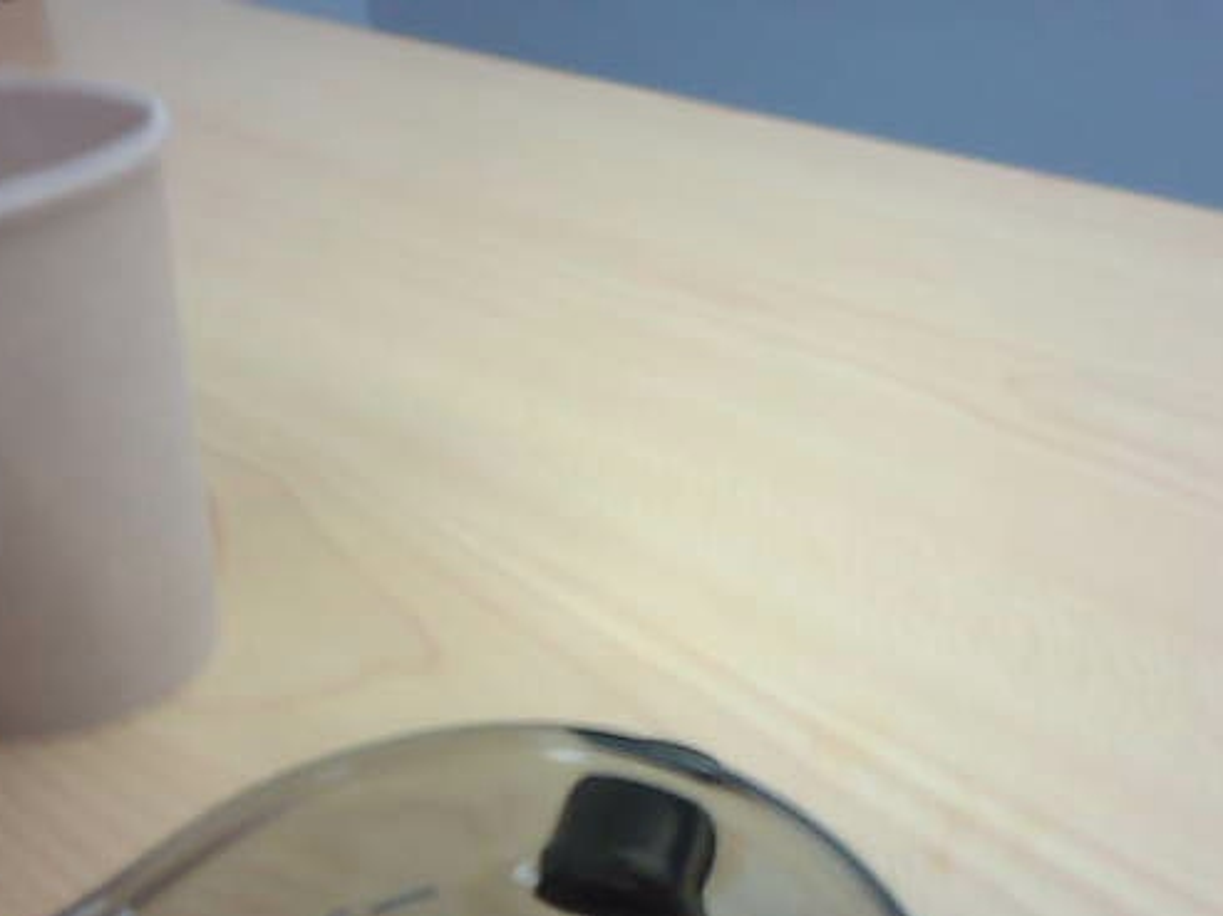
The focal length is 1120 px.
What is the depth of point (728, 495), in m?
0.27
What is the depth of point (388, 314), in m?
0.35
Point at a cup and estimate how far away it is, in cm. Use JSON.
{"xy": [28, 520], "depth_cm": 17.3}
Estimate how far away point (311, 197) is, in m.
0.43
